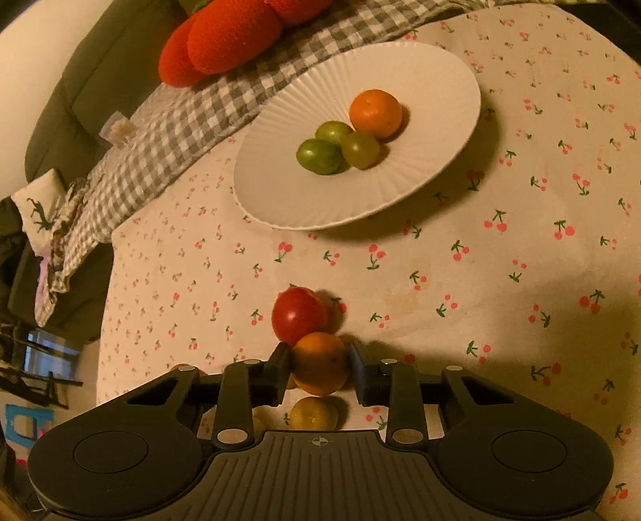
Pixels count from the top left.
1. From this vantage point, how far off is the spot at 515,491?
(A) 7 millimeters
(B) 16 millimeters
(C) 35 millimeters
C
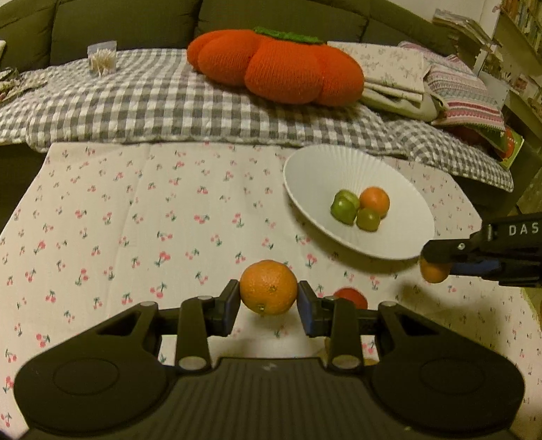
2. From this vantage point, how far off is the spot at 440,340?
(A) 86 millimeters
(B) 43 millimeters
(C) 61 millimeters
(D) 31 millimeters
C
